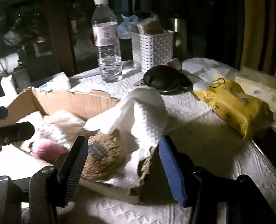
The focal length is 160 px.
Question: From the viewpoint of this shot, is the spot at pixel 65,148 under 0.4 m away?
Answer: Yep.

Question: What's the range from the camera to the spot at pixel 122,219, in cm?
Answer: 16.7 cm.

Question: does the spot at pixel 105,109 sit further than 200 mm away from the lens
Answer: Yep.

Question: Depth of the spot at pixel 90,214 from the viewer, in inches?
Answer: 6.7 in.

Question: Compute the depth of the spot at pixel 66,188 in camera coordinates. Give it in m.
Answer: 0.073 m.

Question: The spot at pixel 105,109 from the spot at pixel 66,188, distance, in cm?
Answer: 18.7 cm.

